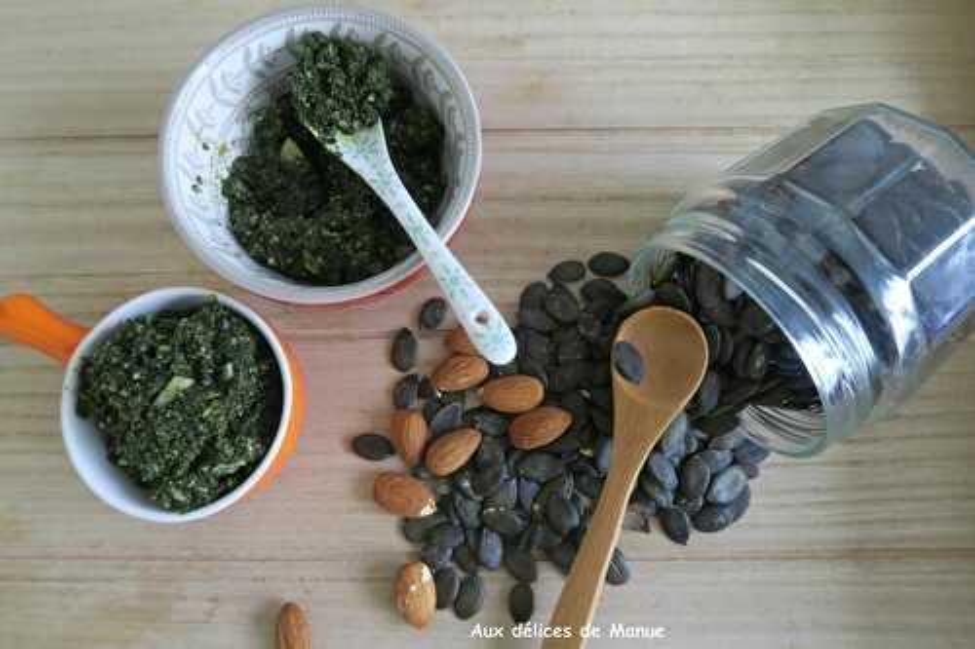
longest extent of the almond at (416,593) - 2.3 centimetres.
the small white ramekin at (229,127) - width - 11.1 centimetres.
the white spoon with green handle at (361,143) depth estimate - 44.5 centimetres.
breadth of the bowl with green pesto at (293,176) - 11.2 centimetres.
the white spoon with green handle at (361,143) measured length - 13.2 centimetres.
